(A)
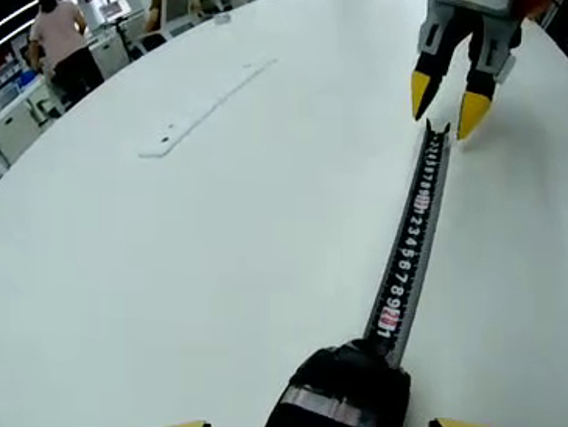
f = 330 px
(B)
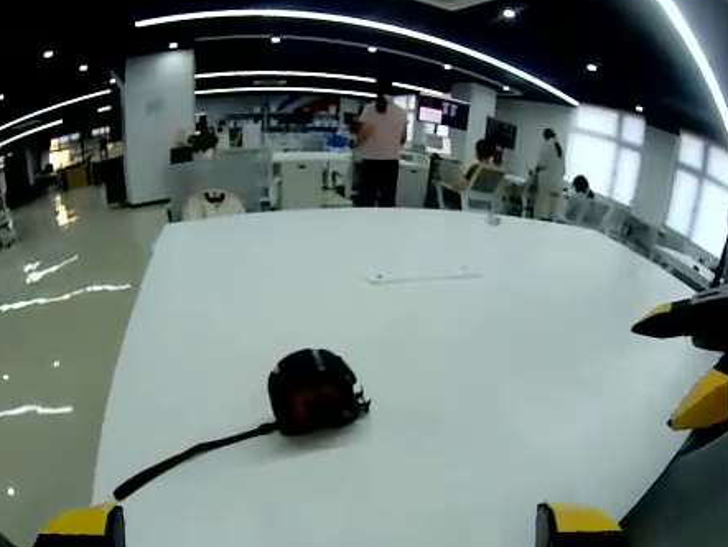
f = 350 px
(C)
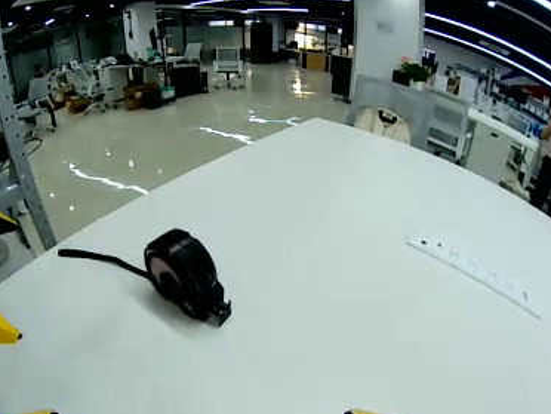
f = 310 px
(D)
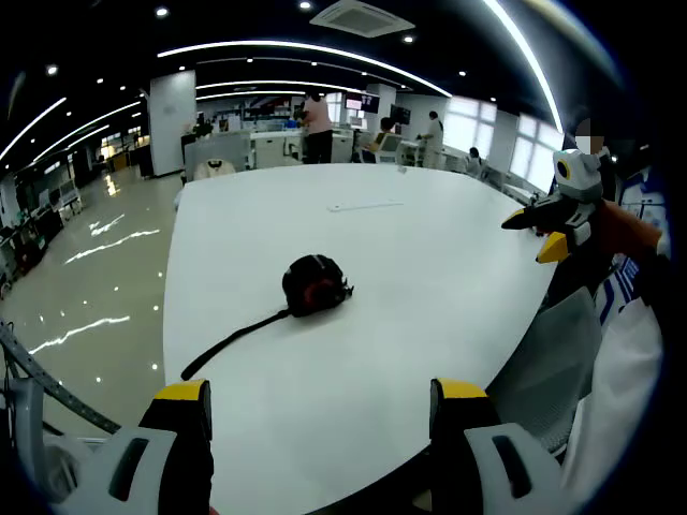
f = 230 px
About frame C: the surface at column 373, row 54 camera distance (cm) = 502.7
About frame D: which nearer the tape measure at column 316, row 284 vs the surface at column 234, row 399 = surface at column 234, row 399
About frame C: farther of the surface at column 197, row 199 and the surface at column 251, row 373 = surface at column 197, row 199
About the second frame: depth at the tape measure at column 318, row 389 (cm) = 30.9
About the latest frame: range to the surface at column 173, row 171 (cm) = 404.0
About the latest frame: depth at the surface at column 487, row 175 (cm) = 411.7
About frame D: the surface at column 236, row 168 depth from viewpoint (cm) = 148.0
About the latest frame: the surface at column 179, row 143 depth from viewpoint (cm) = 379.7
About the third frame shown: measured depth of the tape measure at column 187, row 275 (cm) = 29.7
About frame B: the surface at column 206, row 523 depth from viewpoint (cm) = 21.8
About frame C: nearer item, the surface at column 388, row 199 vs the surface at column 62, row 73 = surface at column 388, row 199
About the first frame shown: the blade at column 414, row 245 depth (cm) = 21.3
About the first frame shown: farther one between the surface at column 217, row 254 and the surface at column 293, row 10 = surface at column 293, row 10
